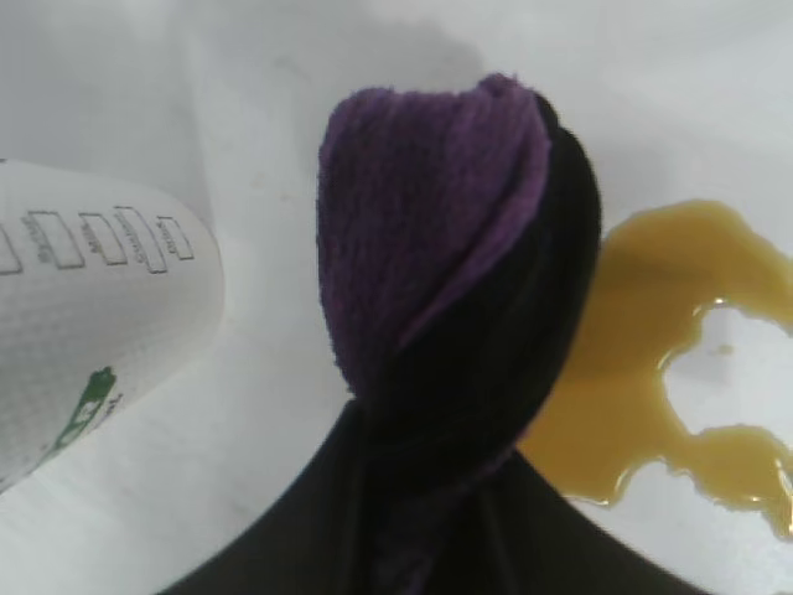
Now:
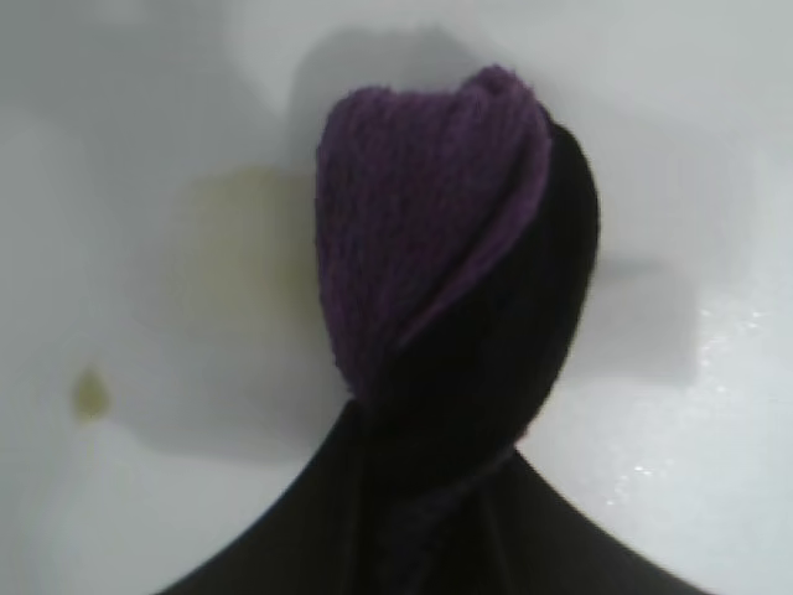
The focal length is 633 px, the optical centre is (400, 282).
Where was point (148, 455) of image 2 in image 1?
hidden
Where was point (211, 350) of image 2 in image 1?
[605, 379]
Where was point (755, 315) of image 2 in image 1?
out of view
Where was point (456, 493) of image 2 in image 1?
on the gripper
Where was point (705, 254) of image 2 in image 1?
out of view
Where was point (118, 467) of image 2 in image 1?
hidden
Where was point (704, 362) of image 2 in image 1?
out of view
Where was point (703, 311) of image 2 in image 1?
out of view
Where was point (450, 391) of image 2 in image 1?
moved
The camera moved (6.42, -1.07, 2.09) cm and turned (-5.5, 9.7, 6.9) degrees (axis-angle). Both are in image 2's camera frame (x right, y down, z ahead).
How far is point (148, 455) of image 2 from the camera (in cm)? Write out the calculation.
In image 1: hidden, so can't triangulate
Depth ≈ 14.3 cm
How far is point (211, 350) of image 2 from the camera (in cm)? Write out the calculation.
In image 1: (605, 379)
Lens distortion: small
Corrected for the turn = (605, 379) rotated by (5.5, -9.7, -6.9) degrees = (497, 297)
Parallax in x = 497 - 211 = 286 px
Pixels from centre = 497 - 400 = 97 px
Depth = (focal length · move right - pixels from centre · move ahead) / parallax = (633 · 6.42 - 97 · 2.09) / 286 = (4063.86 - 202.73) / 286 = 3861.13 / 286 = 13.5 cm
